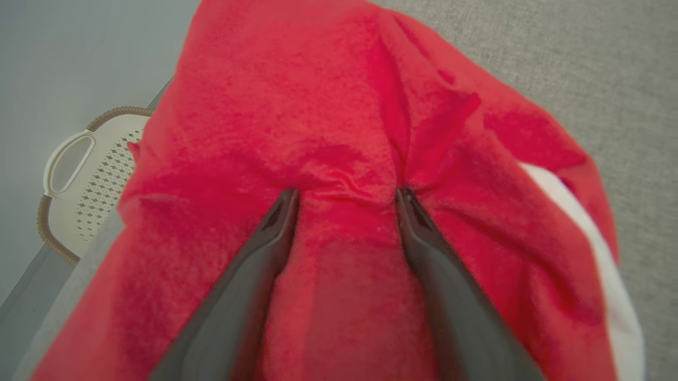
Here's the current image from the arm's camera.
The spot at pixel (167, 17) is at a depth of four hundred fifty-nine millimetres.
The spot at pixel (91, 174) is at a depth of four hundred twenty-eight millimetres.
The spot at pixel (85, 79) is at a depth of three hundred eighty-nine millimetres.
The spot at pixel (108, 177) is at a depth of four hundred forty-five millimetres.
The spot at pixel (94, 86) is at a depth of four hundred three millimetres.
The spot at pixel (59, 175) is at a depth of three hundred ninety-eight millimetres.
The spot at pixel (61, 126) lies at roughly three hundred eighty-four millimetres from the camera.
